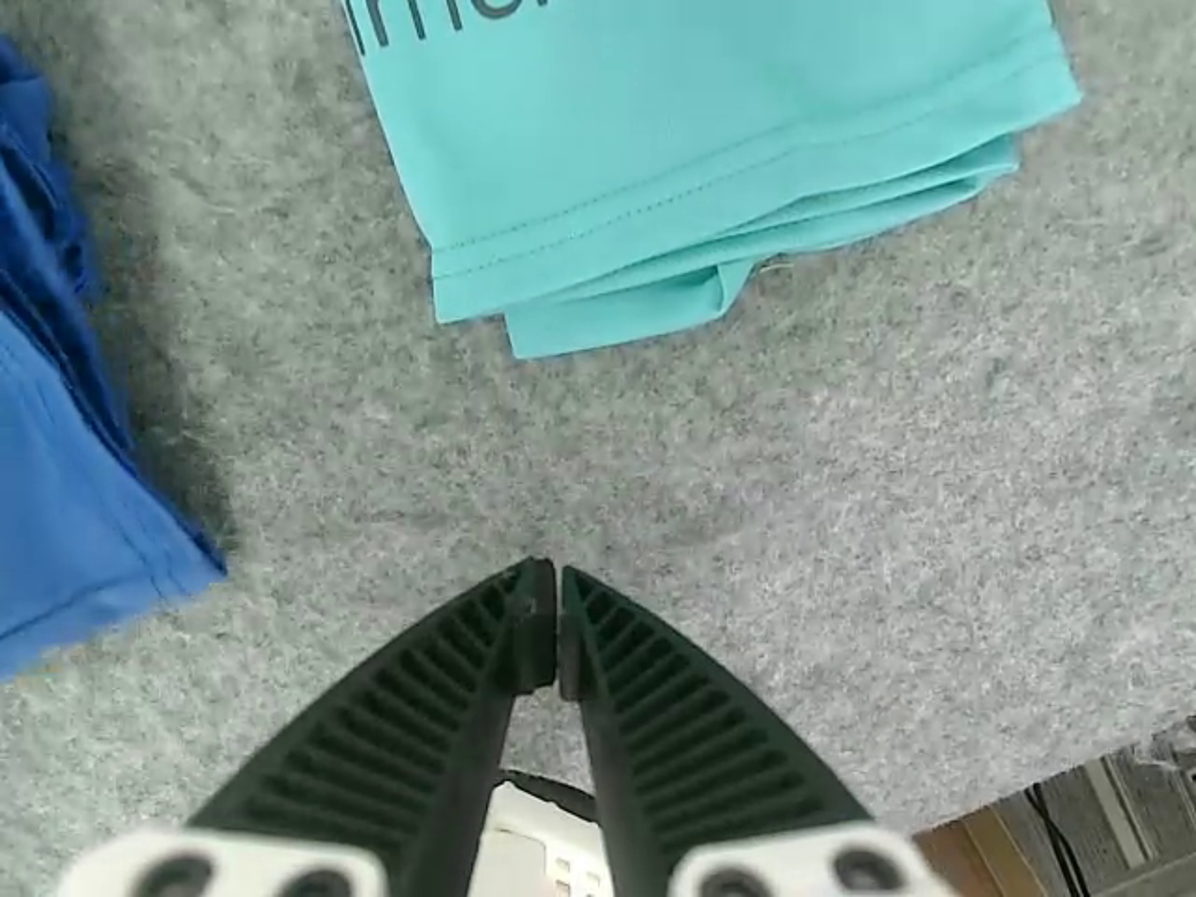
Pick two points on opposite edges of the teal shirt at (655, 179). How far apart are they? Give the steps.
Actual span ≈ 13.7 cm
Edges: (400, 179), (993, 179)
Span in pixels = 993 - 400 = 593 px
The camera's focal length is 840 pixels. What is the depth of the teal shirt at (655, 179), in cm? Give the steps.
Depth = focal length * actual span / span in pixels = 840 * 13.7 / 593 = 19.4 cm
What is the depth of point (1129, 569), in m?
0.253
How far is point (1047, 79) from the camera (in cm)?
18.2
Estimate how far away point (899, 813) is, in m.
0.280
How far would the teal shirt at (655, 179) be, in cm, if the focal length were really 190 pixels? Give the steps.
Depth = focal length * actual span / span in pixels = 190 * 13.7 / 593 = 4.4 cm
